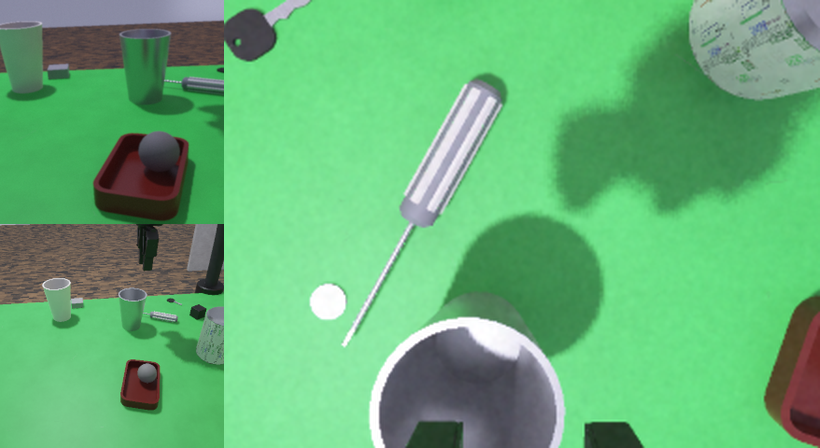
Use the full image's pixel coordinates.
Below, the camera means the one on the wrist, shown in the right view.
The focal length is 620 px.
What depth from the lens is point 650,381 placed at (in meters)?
0.33

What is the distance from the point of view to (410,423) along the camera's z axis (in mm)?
261

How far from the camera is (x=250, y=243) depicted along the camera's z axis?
1.047ft

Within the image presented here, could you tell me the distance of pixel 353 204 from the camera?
12.54 inches

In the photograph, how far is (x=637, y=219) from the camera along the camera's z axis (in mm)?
324

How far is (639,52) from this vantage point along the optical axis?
1.032ft

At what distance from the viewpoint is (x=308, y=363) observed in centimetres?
32.6
